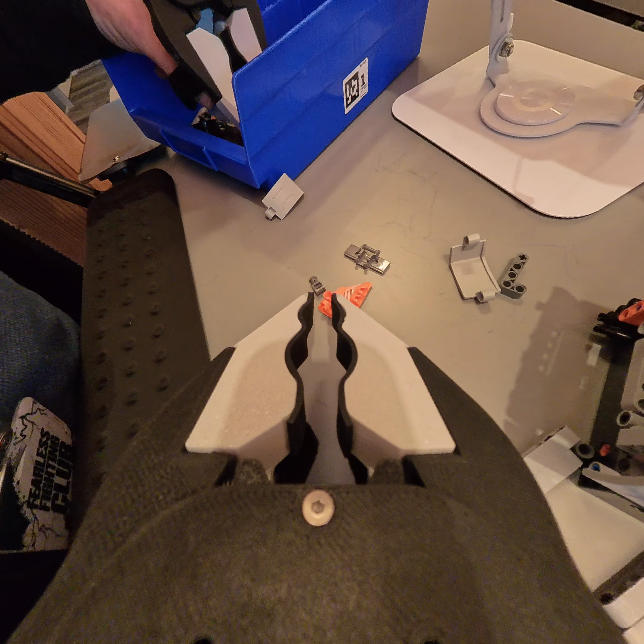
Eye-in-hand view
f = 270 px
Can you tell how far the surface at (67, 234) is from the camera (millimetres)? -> 560 mm.
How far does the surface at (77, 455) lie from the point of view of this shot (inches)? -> 7.0 in.
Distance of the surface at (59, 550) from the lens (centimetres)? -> 15.2 cm.
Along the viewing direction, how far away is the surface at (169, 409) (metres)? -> 0.072 m.
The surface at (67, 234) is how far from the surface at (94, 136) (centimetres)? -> 29.8 cm.
